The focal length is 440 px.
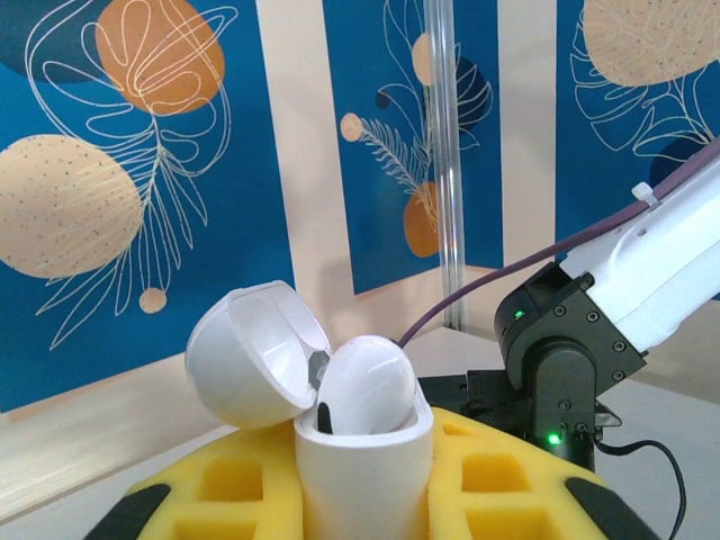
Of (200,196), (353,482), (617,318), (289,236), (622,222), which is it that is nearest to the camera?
(353,482)

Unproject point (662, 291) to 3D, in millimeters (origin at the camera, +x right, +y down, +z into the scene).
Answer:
(157, 12, 228)

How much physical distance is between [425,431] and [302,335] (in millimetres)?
33

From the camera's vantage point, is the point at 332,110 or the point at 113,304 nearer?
the point at 113,304

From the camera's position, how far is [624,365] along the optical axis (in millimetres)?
238

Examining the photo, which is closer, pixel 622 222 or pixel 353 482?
pixel 353 482

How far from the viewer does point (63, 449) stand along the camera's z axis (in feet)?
1.85

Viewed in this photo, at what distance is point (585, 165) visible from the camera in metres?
0.75

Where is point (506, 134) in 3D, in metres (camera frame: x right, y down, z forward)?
(0.281, -0.259, 0.847)

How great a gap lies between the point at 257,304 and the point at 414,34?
3.071 feet

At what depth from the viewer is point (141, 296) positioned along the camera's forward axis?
604 millimetres

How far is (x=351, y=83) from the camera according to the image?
0.79 meters

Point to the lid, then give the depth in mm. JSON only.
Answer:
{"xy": [244, 358], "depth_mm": 62}

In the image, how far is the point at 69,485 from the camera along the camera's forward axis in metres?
0.57

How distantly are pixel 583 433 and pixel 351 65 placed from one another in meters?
0.72

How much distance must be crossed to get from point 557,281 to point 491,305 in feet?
2.34

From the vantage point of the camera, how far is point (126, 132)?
570 mm

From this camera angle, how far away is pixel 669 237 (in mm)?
225

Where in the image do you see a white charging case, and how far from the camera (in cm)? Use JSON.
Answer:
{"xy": [362, 486], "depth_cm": 5.7}
